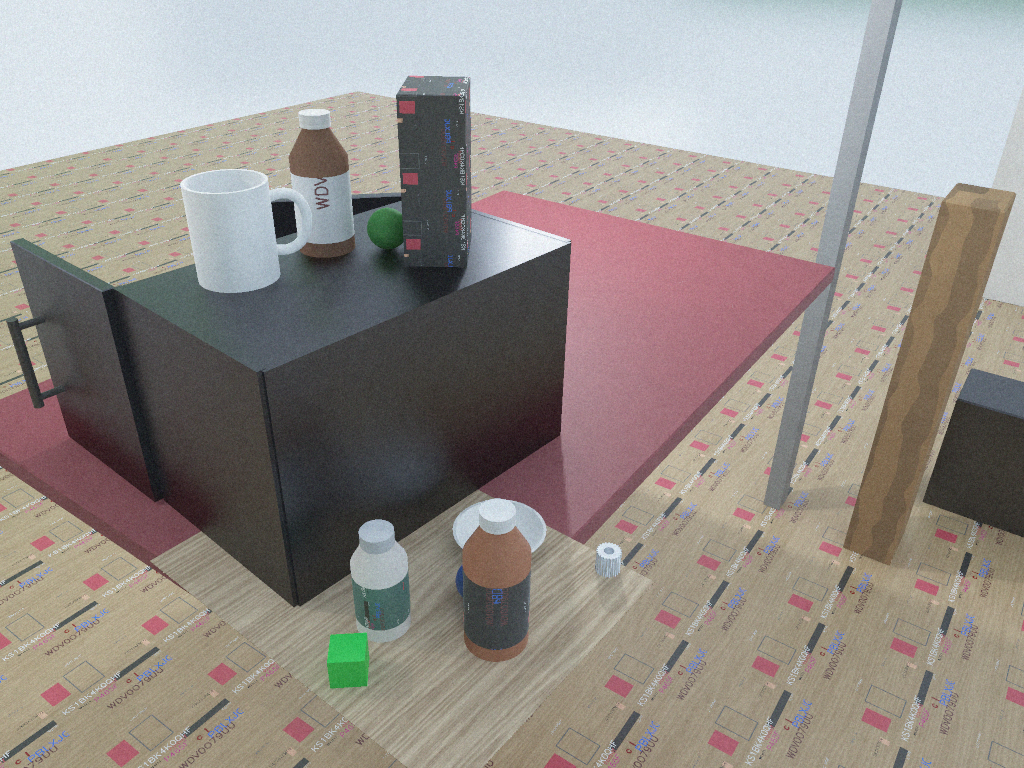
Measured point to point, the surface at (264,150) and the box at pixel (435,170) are 4.7 m apart.
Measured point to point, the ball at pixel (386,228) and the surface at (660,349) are 0.5 m apart.
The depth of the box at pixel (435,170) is 0.8 m.
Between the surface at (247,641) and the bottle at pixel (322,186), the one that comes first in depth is the bottle at pixel (322,186).
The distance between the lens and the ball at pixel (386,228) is 0.9 m.
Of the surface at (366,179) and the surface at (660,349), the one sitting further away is the surface at (366,179).
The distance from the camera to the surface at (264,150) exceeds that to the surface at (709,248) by 3.5 m.
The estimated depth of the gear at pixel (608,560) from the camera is 0.8 m.
